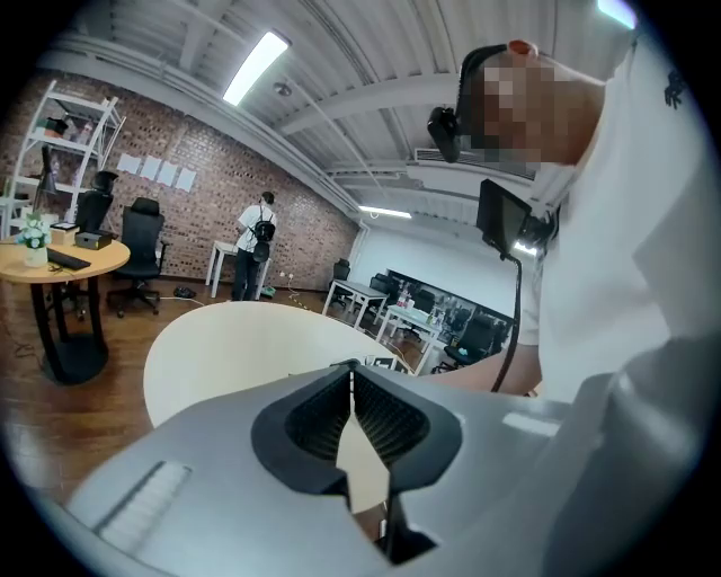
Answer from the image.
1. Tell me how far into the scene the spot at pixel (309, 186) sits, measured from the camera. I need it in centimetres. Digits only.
264.4
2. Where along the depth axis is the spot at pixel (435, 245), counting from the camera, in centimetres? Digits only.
314.5
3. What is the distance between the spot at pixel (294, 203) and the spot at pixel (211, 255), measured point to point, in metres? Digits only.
1.585
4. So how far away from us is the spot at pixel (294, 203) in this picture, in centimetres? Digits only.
268.7
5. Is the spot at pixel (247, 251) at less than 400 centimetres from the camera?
yes
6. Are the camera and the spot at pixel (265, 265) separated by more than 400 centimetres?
no
